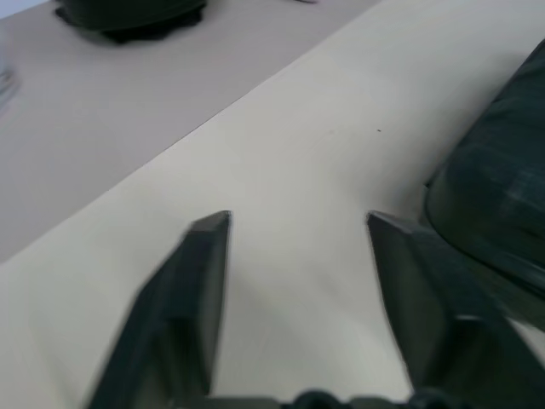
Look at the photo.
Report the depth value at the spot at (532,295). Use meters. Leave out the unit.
0.137
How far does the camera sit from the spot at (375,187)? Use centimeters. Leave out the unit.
19.6
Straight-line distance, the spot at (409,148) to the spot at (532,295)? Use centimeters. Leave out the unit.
10.7
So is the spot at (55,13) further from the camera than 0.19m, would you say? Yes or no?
yes
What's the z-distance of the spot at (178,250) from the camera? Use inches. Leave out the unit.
2.9
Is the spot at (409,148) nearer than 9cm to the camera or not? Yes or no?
no
